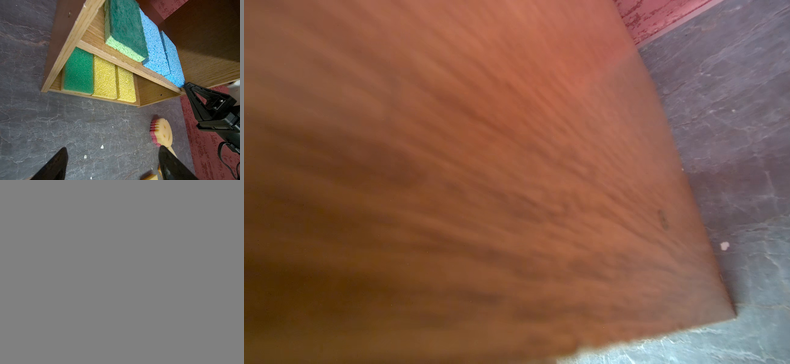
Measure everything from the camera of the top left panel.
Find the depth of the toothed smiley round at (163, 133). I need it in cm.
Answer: 41.9
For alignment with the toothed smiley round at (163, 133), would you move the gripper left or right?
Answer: right
